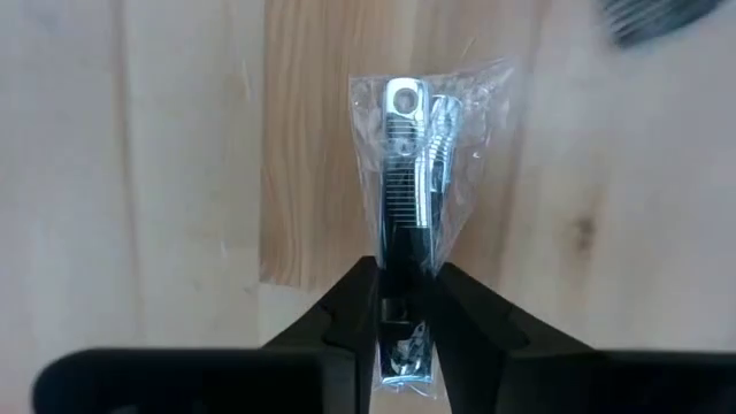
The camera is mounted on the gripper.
1. The spot at (442, 193) — depth? Measure in centimeters.
10.0 cm.
2. Which object, the spot at (102, 224) or the spot at (429, 122), has more distance to the camera?
The spot at (102, 224).
3. How far from the spot at (44, 21) is the wooden tabletop at (138, 171)? Measure in centimeters.
5.2 cm.
4. Is it more than 20 cm from the camera to the wooden tabletop at (138, 171)? Reply YES or NO.
NO.
5. Between the spot at (457, 22) and the spot at (198, 280), which is nearer the lens?
The spot at (457, 22).
6. Straight-line distance, the spot at (198, 280) to the spot at (429, 122)? Measure in centimeters.
9.3 cm.
7. depth of the spot at (145, 283)
Measure in centimeters.
13.0 cm.
